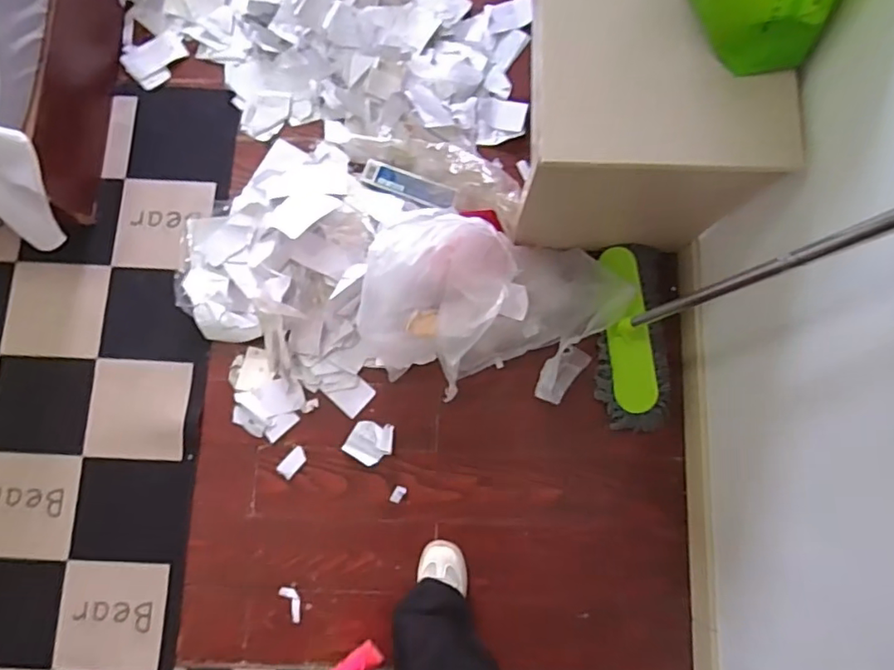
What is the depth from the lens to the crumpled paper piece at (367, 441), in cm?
124.6
